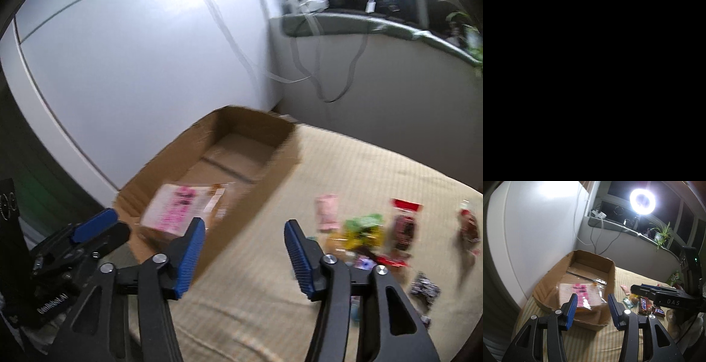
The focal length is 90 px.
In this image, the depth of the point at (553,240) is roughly 0.289 metres.
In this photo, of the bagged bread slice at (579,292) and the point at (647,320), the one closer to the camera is the point at (647,320).
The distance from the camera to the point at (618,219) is 1.250 metres.
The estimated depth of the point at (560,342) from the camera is 0.042 metres.
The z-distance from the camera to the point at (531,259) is 0.191 metres.
